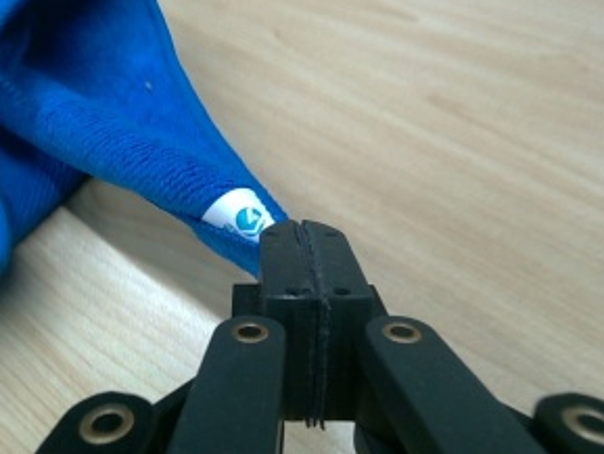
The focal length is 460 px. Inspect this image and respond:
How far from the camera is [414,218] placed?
0.173 metres

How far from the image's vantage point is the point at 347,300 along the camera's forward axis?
7.8 centimetres

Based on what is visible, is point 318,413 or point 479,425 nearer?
point 479,425

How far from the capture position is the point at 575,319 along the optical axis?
5.93 inches

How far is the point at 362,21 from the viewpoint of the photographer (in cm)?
24.9

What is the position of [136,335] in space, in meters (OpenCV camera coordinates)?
(-0.055, 0.036, 0.146)

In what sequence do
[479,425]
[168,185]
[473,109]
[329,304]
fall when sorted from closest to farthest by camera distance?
[479,425] < [329,304] < [168,185] < [473,109]

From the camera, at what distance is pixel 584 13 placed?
0.813 ft

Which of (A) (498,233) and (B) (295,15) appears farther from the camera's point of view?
(B) (295,15)

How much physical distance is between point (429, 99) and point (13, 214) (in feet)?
0.597

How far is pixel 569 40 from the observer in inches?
9.24

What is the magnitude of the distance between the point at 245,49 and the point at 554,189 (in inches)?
6.20

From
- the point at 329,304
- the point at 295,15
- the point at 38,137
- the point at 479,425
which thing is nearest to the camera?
the point at 479,425

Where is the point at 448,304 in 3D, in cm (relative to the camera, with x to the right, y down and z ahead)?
(4.7, 2.5, 15.3)

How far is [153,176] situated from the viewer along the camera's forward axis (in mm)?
138

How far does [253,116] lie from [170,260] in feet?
0.266

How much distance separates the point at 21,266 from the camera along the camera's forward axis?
16.1 cm

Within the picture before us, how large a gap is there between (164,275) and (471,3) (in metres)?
0.221

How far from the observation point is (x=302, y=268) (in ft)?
0.287

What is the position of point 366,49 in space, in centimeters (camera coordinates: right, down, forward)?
(3.2, -9.0, 23.4)

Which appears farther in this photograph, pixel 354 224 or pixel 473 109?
pixel 473 109

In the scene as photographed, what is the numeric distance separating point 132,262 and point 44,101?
0.211 feet

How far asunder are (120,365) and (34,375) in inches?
1.10
